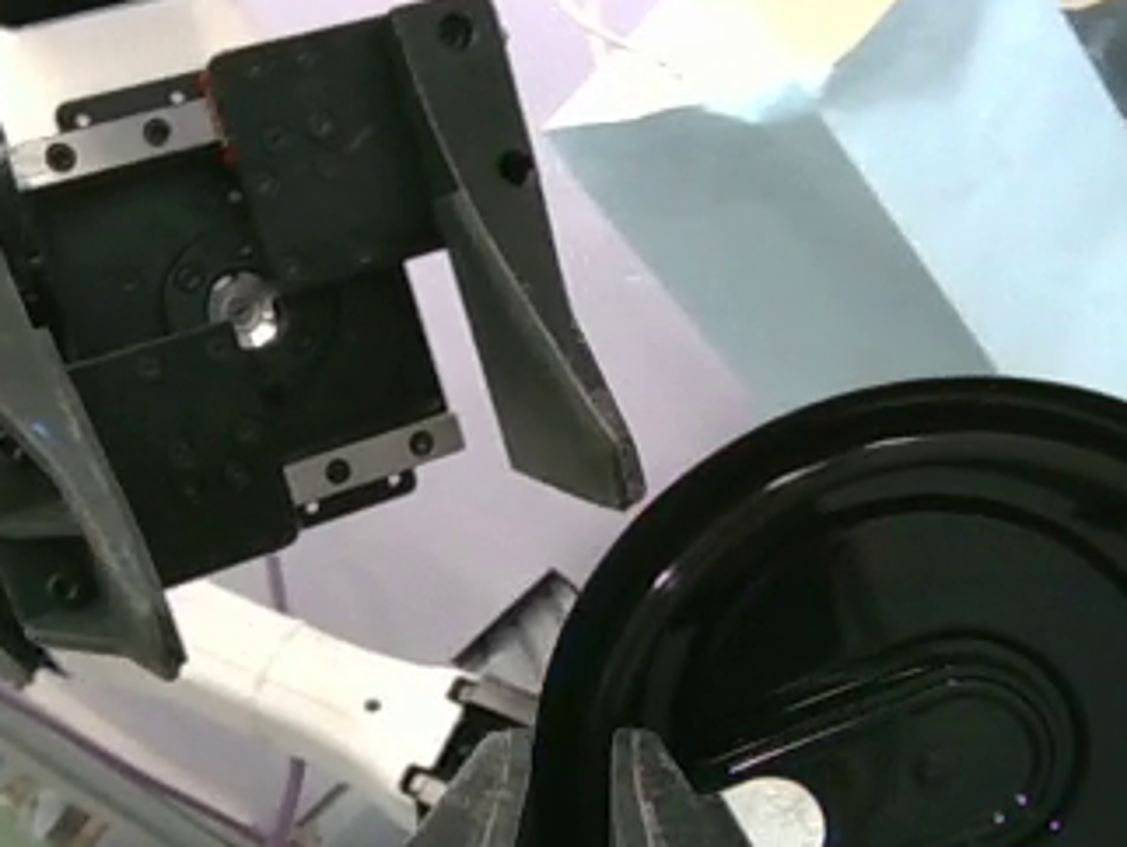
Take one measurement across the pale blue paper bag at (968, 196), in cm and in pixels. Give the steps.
True size: about 21.6 cm
Opposite edges: (716, 345), (1114, 112)
Size in pixels = sqrt((1114 - 716)^2 + (345 - 112)^2) = 461 px
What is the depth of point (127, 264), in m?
0.28
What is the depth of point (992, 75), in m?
0.51
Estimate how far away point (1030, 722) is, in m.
0.15
